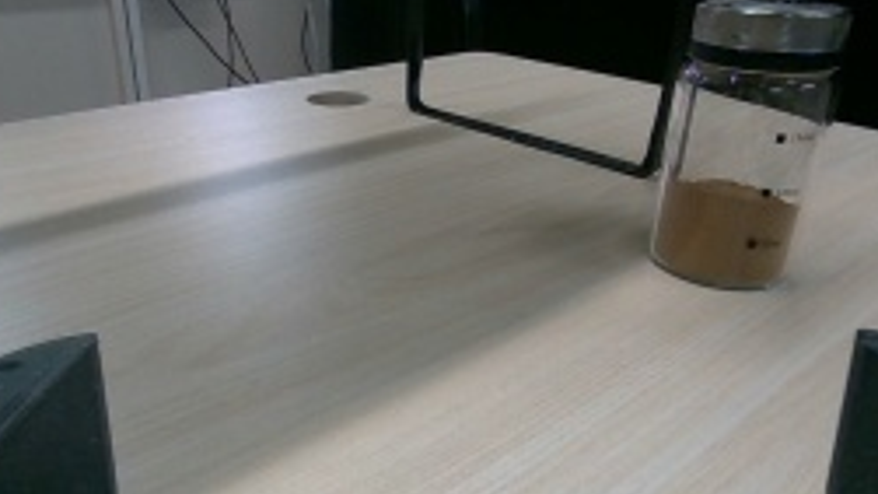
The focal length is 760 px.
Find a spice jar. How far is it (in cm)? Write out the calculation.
Pixel: (757, 89)
Endpoints: (718, 283), (774, 2)
Apparent size = √((774 − 718)² + (283 − 2)²) = 287 px
True size ≈ 10.8 cm
Depth = focal length × true size / apparent size = 760 × 10.8 / 287 = 28.6 cm
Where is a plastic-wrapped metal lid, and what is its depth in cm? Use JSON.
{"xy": [771, 26], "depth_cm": 26.9}
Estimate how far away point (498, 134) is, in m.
0.510
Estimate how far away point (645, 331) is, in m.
0.281
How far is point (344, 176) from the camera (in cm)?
42.9
